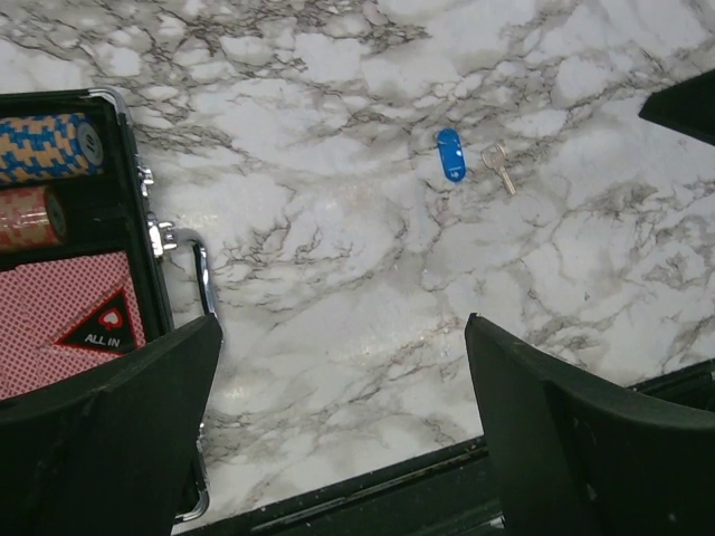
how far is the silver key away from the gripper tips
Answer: 12.9 in
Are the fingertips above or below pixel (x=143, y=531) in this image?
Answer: above
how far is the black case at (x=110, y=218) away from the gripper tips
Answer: 9.3 in
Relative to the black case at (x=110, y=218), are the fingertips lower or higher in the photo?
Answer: lower
